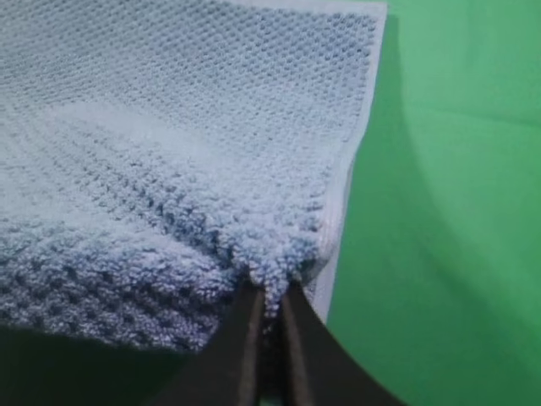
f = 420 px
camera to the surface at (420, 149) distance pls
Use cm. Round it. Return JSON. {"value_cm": 32}
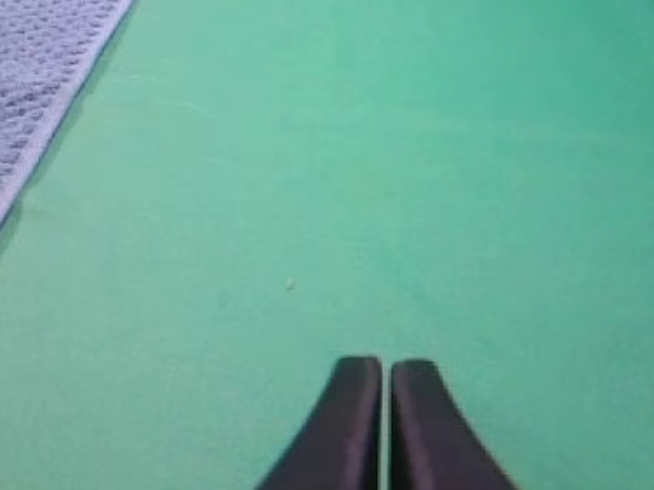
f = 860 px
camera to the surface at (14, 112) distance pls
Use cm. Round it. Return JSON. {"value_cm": 37}
